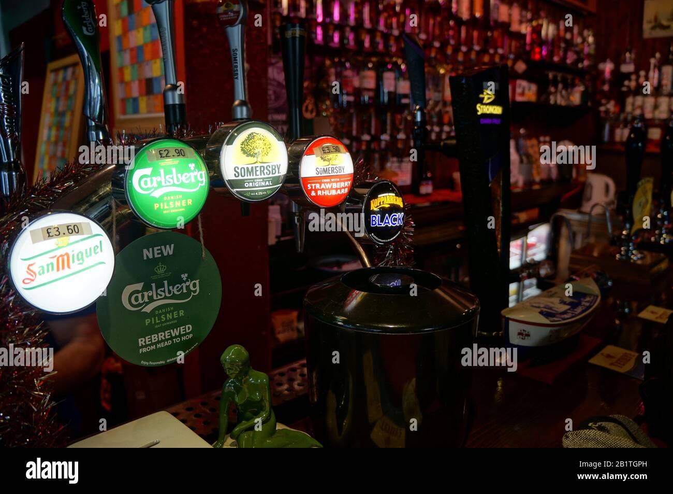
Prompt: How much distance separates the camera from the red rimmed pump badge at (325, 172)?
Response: 98 centimetres

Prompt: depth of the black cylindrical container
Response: 84 centimetres

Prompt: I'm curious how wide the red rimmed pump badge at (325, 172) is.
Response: 10 centimetres

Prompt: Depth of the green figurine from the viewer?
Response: 86 centimetres

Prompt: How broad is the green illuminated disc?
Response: 9 centimetres

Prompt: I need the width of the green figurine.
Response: 12 centimetres

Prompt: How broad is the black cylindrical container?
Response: 21 centimetres

